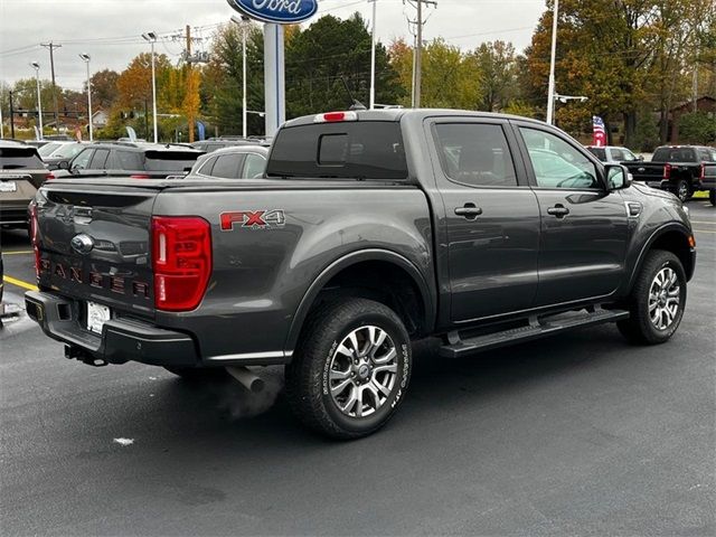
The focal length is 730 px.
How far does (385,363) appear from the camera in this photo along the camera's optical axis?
173 inches

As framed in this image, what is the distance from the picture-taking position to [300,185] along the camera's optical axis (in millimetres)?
4047

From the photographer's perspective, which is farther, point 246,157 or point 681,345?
point 246,157

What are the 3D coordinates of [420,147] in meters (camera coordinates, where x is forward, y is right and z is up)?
(4.75, 0.40, 0.79)

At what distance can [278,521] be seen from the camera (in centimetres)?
335

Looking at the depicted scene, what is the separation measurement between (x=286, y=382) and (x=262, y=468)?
50 centimetres

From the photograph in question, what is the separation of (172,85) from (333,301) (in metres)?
70.1

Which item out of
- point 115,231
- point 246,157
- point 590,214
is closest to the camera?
point 115,231

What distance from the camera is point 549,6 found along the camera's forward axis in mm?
58219

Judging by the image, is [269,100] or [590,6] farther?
[590,6]

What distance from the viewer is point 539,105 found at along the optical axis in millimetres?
71562

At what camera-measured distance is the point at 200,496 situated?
360 centimetres

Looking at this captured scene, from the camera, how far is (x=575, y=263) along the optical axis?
554 centimetres

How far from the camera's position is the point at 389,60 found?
7331 centimetres

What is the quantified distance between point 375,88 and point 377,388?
62.8m

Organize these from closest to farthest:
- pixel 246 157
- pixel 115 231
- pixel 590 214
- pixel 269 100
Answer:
pixel 115 231 → pixel 590 214 → pixel 246 157 → pixel 269 100

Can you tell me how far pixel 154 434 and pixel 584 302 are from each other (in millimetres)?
3375

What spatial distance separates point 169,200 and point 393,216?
1382 millimetres

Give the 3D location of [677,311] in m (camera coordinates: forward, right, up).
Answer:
(6.58, 2.86, -0.39)

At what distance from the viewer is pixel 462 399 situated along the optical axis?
197 inches

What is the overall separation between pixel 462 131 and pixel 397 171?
634 mm

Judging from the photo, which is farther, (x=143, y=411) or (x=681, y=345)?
(x=681, y=345)

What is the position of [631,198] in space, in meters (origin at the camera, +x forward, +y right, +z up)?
(6.07, 2.26, 0.58)
